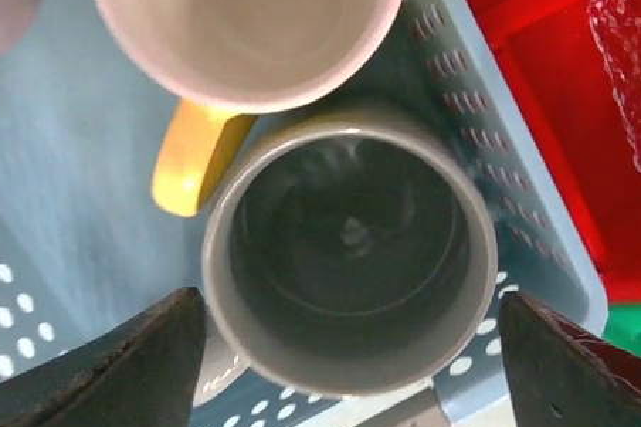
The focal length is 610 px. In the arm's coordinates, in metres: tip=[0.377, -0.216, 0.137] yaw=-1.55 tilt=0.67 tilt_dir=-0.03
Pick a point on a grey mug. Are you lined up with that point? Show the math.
Grey mug: pixel (349, 246)
Where the gripper would land if lowered straight down: (341, 220)
Error right in the picture ≈ 0.004 m
Error up in the picture ≈ -0.011 m
Picture right, in the arm's axes = (cos(yaw), sin(yaw)) = (cos(-1.55), sin(-1.55)) = (0.021, -1.000)
Picture up, in the arm's axes = (-sin(yaw), cos(yaw)) = (1.000, 0.021)
Move = error right × picture right + error up × picture up = 0.004 × (0.021, -1.000) + (-0.011) × (1.000, 0.021) = (-0.011, -0.004) m
Goal = tip + move = (0.377, -0.216) + (-0.011, -0.004) = (0.366, -0.220) m
Distance to move = √((-0.011)² + (-0.004)²) = 0.012 m
Lined up (within 0.02 m)? 0.012 < 0.02, so yes
